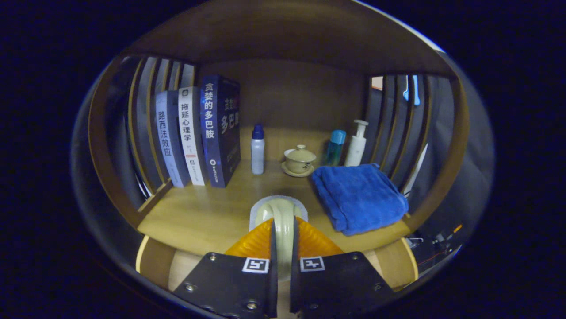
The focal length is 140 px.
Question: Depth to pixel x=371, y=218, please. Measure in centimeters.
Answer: About 18.7 cm.

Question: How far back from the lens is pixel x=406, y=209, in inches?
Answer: About 8.0 in.

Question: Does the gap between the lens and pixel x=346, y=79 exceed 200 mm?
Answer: Yes.

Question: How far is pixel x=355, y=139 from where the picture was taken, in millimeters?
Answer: About 358 mm.

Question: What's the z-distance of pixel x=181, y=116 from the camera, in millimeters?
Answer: About 216 mm.

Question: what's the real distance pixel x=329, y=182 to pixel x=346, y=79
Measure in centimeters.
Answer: About 36.4 cm.

